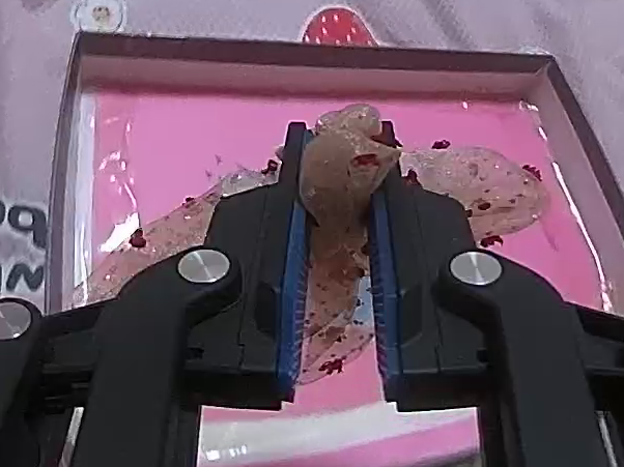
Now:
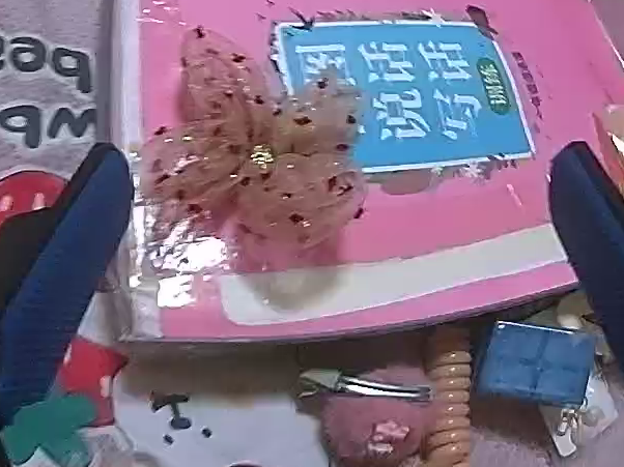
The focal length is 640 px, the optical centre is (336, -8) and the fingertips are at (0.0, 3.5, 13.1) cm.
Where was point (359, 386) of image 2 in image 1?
out of view
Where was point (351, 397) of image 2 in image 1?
out of view
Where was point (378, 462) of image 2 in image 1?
out of view
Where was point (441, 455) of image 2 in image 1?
out of view
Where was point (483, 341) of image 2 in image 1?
out of view
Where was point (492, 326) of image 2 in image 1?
out of view
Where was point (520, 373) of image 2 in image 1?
out of view
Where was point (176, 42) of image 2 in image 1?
[127, 198]
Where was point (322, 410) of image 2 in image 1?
out of view
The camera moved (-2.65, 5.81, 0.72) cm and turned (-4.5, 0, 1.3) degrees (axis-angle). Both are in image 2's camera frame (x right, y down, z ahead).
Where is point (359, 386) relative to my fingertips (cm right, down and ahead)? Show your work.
Match in image 1: out of view, so can't triangulate
Depth ≈ 18.9 cm
Right of the camera ≈ 0.8 cm
Down from the camera ≈ 13.6 cm
Offset = (right, down, depth) - fingertips = (0.8, 13.6, 18.9) - (0.0, 3.5, 13.1) = (0.8, 10.1, 5.8) cm
Between the fingers? no
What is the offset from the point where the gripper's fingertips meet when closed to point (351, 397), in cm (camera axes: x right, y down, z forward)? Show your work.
Match in image 1: out of view, so can't triangulate
Depth ≈ 18.4 cm
Right of the camera ≈ 0.5 cm
Down from the camera ≈ 13.7 cm
Offset = (right, down, depth) - fingertips = (0.5, 13.7, 18.4) - (0.0, 3.5, 13.1) = (0.5, 10.2, 5.3) cm
Between the fingers? no
